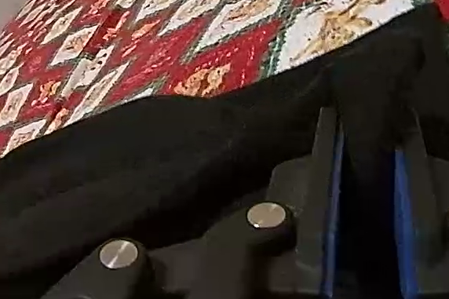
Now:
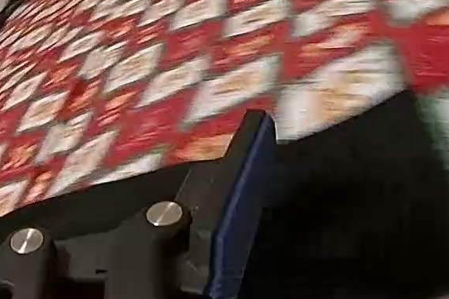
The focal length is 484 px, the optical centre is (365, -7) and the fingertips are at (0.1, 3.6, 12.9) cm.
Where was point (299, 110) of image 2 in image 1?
[307, 37]
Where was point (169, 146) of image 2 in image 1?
[169, 78]
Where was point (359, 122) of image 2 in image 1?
[351, 51]
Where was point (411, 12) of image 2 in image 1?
out of view
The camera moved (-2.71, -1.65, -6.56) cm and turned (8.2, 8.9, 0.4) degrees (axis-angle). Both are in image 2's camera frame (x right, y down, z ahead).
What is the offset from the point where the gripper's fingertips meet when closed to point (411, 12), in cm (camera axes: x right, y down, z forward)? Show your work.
Match in image 1: out of view, so can't triangulate
Depth ≈ 36.2 cm
Right of the camera = (x - centre x) × depth / focal length = (411 - 365) × 36.2 / 484 = 3.4 cm
Down from the camera = (y - centre y) × depth / focal length = (12 - (-7)) × 36.2 / 484 = 1.4 cm
Offset = (right, down, depth) - fingertips = (3.4, 1.4, 36.2) - (0.1, 3.6, 12.9) = (3.3, -2.2, 23.3) cm
Between the fingers? no
